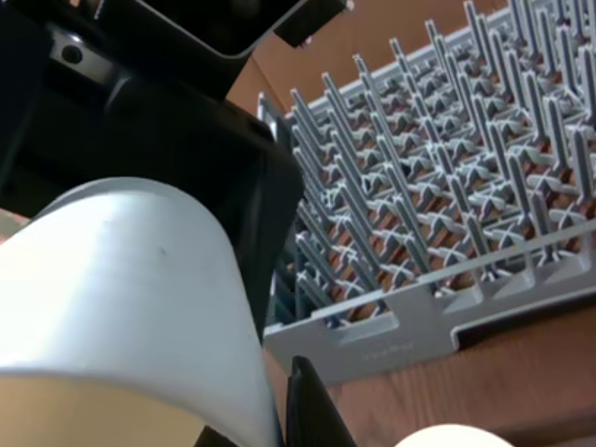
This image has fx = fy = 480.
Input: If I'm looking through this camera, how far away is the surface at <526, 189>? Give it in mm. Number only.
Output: 482
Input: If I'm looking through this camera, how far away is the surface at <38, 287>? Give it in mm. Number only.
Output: 78
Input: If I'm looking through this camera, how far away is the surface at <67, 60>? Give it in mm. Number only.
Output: 137
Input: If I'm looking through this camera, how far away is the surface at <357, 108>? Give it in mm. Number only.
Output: 732
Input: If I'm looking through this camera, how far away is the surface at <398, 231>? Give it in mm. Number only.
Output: 531
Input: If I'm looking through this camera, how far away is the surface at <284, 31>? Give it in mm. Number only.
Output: 139
